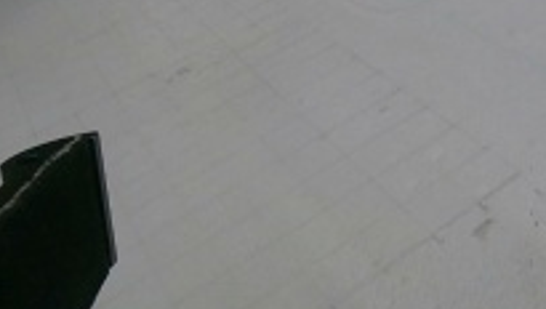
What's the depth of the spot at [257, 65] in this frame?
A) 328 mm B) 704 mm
A
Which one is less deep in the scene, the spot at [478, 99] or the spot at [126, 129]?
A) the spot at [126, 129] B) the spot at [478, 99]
B
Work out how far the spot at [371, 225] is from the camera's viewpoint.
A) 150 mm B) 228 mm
B
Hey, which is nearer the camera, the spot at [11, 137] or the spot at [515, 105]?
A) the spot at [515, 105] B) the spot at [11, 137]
A
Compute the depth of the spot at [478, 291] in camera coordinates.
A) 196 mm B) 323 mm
A
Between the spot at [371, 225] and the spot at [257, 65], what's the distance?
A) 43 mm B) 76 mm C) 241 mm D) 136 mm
D
